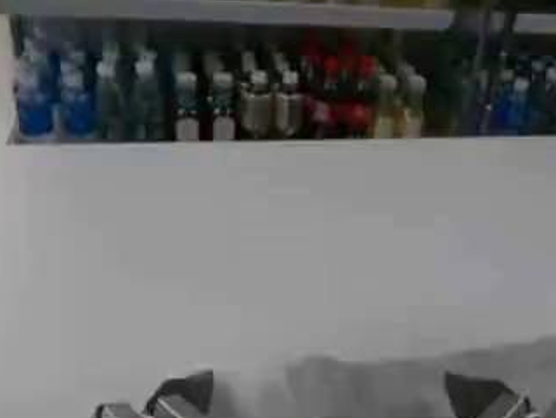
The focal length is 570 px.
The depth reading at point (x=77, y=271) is 11.1 in.
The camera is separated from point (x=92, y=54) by 47.7 in.
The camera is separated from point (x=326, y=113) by 48.4 in.
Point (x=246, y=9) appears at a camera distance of 42.3 in.
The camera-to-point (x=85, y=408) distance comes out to 8.4 in.
